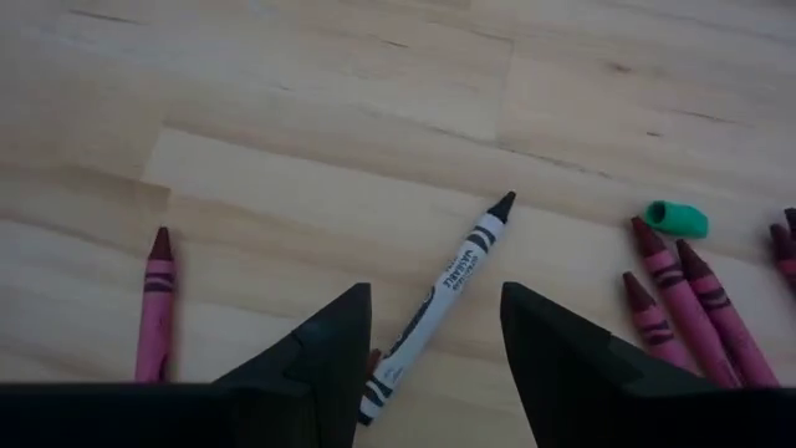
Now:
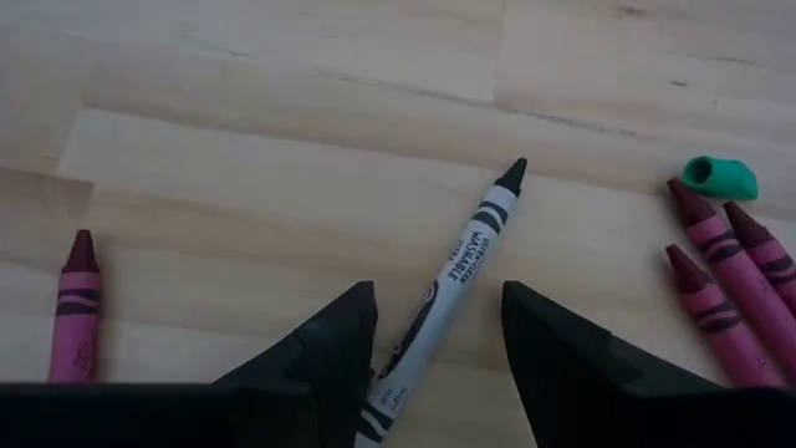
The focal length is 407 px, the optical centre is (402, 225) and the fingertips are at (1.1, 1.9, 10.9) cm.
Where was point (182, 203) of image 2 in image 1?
[239, 211]
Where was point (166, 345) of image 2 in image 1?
[224, 320]
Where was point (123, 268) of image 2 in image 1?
[194, 258]
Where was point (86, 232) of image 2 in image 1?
[165, 229]
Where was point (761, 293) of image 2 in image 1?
[696, 316]
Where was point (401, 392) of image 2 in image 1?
[399, 370]
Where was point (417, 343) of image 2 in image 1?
[415, 334]
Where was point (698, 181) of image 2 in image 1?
[655, 220]
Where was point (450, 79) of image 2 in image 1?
[461, 123]
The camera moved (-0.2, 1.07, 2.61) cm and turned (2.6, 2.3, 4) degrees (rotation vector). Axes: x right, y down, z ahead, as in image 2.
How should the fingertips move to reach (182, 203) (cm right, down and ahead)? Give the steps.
Same point in image 1: (239, 211)
Lens distortion: small
With the camera's turn undone = (239, 211) rotated by (-2.6, -2.3, -4) degrees = (220, 242)
Shift in y = 242 - 203 = 39 px
Pixels from centre = 242 - 225 = 17 px
Depth = (focal length * move down - pixels from centre * move ahead) / shift = (407 * 1.07 - 17 * 2.61) / 39 = (435.49 - 44.37) / 39 = 391.12 / 39 = 10.0 cm
Right of the camera = (x - centre x) * depth / focal length = (182 - 402) * 10.0 / 407 = -5.4 cm
Down from the camera = (y - centre y) * depth / focal length = (203 - 225) * 10.0 / 407 = -0.5 cm
From the fingertips = (right, down, depth) - fingertips = (-5.4, -0.5, 10.0) - (1.1, 1.9, 10.9) = (-6.5, -2.4, -0.9) cm
Is that point where the fingertips would close? no
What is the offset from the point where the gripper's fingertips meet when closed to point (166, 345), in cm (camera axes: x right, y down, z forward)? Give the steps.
Same point in image 1: (224, 320)
Lens distortion: small
With the camera's turn undone = (224, 320) rotated by (-2.6, -2.3, -4) degrees = (210, 355)
Shift in x = 210 - 166 = 44 px
Pixels from centre = 210 - 402 = -192 px
Depth = (focal length * move right - pixels from centre * move ahead) / shift = (407 * (-0.2) - (-192) * 2.61) / 44 = (-81.4 - (-501.12)) / 44 = 419.72 / 44 = 9.5 cm
Right of the camera = (x - centre x) * depth / focal length = (166 - 402) * 9.5 / 407 = -5.5 cm
Down from the camera = (y - centre y) * depth / focal length = (345 - 225) * 9.5 / 407 = 2.8 cm
From the fingertips = (right, down, depth) - fingertips = (-5.5, 2.8, 9.5) - (1.1, 1.9, 10.9) = (-6.6, 0.9, -1.4) cm
Is that point where the fingertips would close? no
